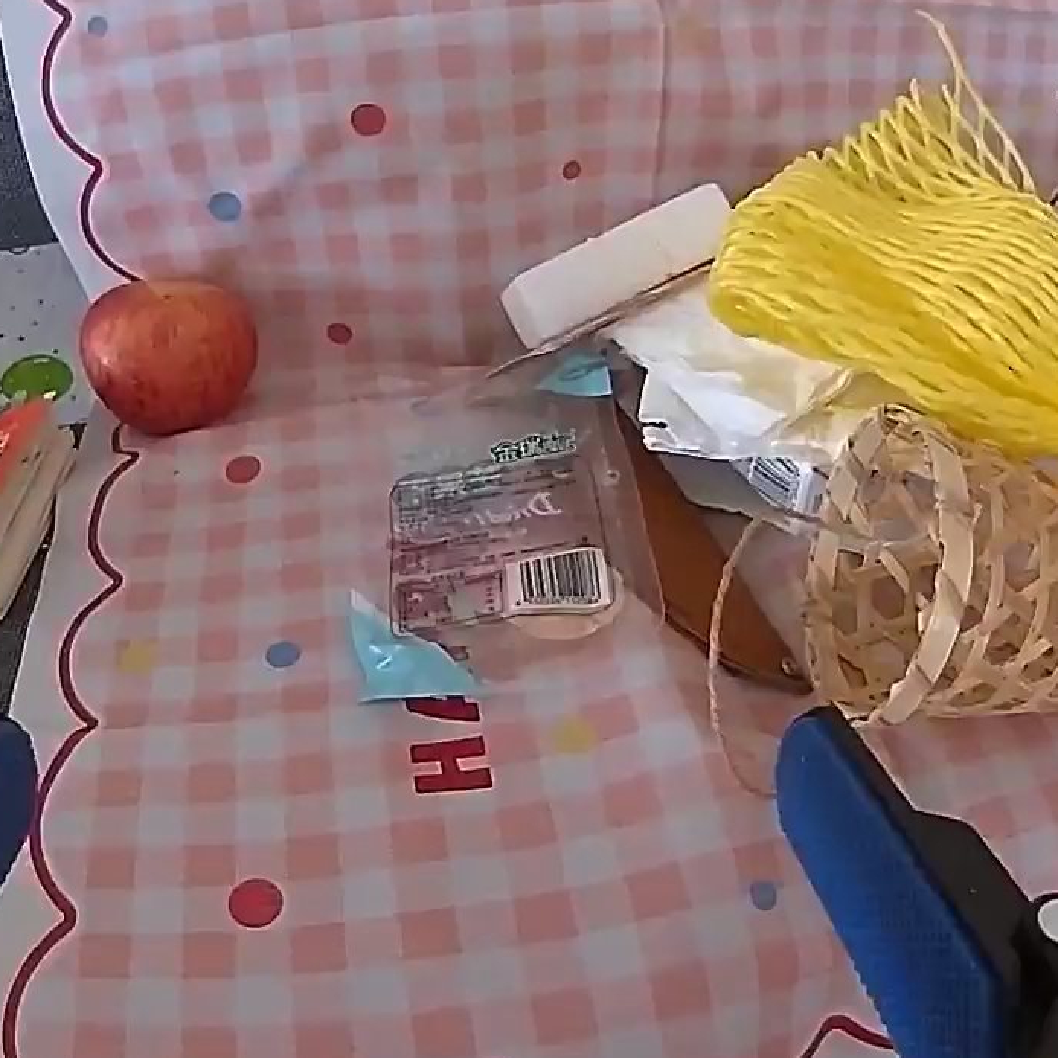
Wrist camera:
[request] If this photo is mirrored horizontally, which side of the red apple seen at x=169, y=355 will the white foam block seen at x=616, y=276 be on, right or left?
1. right
2. left
[reply] 2. left
[request] If I poke the red apple seen at x=169, y=355 on its right side, will it slide toward the centre of the photo?
1. no
2. yes
[reply] 1. no
[request] From the camera's view, the white foam block seen at x=616, y=276 is on which side of the blue scrap seen at x=395, y=653: left or right?
1. left
2. right
[reply] 2. right
[request] Imagine wiping the image blank with a sideways stroke beginning at the right border. Does the woven bamboo basket seen at x=1005, y=596 vanish ahead of the centre point?
1. no
2. yes
[reply] 2. yes
